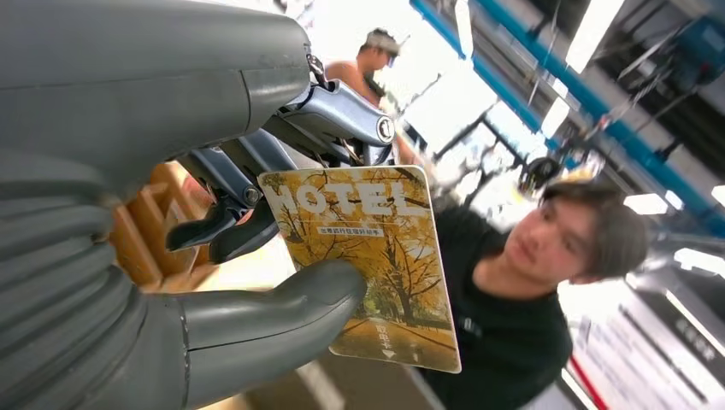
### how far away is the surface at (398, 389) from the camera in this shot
27.7 centimetres

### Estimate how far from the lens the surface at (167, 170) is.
36.7 centimetres

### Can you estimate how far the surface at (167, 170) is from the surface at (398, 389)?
29.7 centimetres

